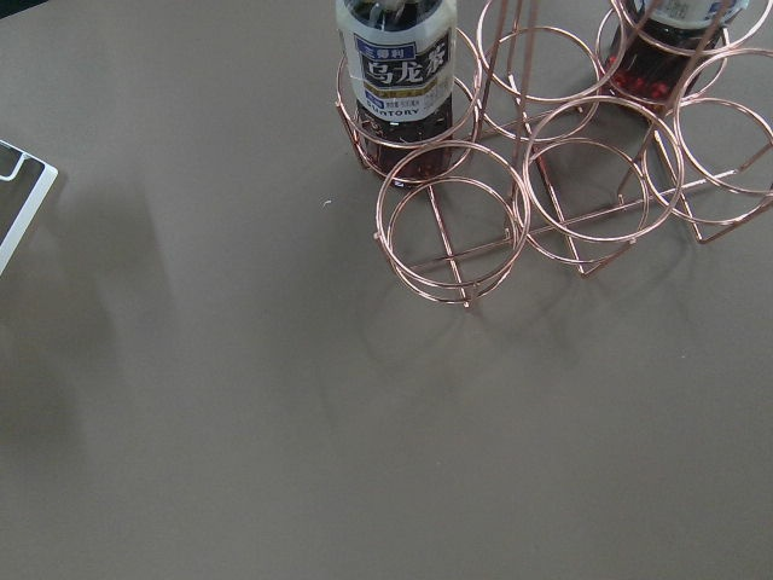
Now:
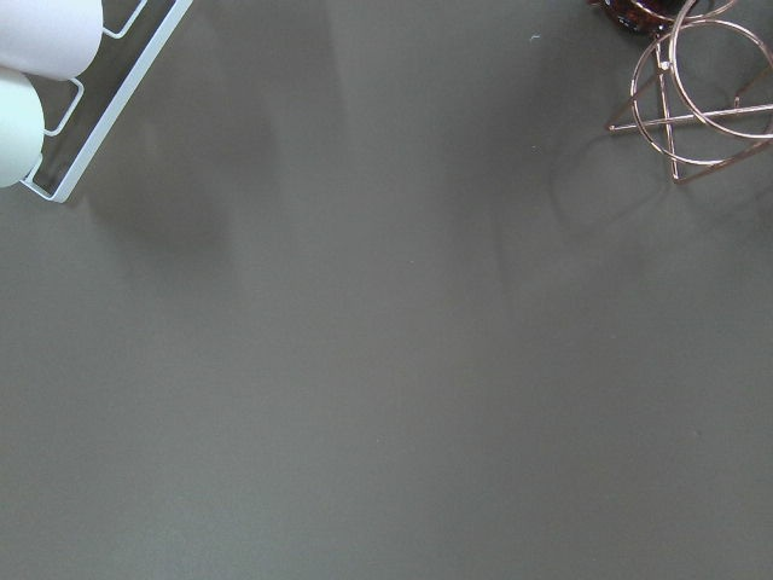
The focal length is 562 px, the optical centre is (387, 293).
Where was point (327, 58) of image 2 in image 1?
[152, 246]
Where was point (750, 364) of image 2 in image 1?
[570, 470]
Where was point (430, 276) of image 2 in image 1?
[263, 429]
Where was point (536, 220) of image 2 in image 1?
[352, 362]
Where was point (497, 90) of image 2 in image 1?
[301, 252]
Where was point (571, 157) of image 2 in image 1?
[374, 301]
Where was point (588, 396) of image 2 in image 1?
[425, 526]
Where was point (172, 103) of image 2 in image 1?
[20, 305]
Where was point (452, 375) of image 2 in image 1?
[294, 524]
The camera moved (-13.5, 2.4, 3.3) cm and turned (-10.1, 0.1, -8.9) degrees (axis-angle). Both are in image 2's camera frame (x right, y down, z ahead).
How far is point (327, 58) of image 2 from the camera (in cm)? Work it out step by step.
In image 1: (152, 246)
Lens distortion: small
Corrected for the turn = (152, 246) rotated by (10.1, -0.1, 8.9) degrees = (160, 106)
Shift in x = 160 - 327 = -167 px
Pixels from centre = 160 - 387 = -227 px
Depth = (focal length * move right - pixels from centre * move ahead) / shift = (562 * (-13.5) - (-227) * 3.3) / (-167) = (-7587 - (-749.1)) / (-167) = -6837.9 / (-167) = 40.9 cm
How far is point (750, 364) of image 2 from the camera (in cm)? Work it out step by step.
In image 1: (570, 470)
Lens distortion: small
Corrected for the turn = (570, 470) rotated by (10.1, -0.1, 8.9) degrees = (540, 391)
Shift in x = 540 - 750 = -210 px
Pixels from centre = 540 - 387 = 153 px
Depth = (focal length * move right - pixels from centre * move ahead) / shift = (562 * (-13.5) - 153 * 3.3) / (-210) = (-7587 - 504.9) / (-210) = -8091.9 / (-210) = 38.5 cm
